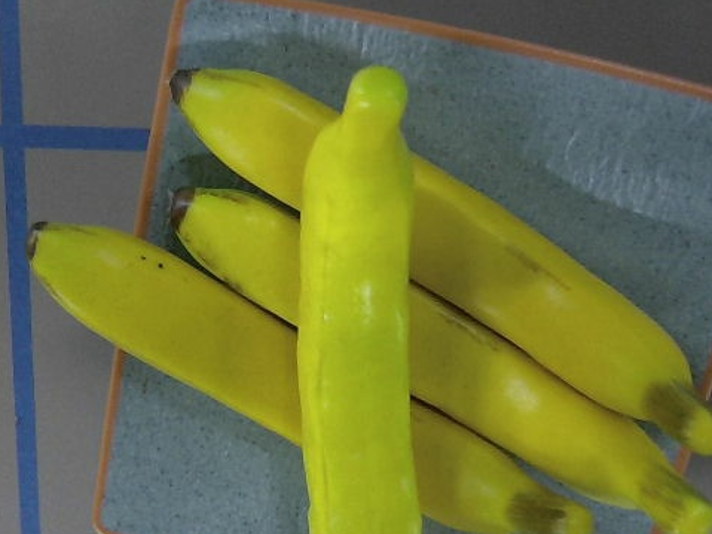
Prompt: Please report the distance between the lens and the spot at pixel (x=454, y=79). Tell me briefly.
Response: 25.7 centimetres or so.

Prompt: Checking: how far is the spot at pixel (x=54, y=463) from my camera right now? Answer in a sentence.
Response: I'd estimate 33.6 centimetres.

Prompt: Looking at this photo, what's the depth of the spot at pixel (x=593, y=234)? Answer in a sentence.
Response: It's 24.9 centimetres away.

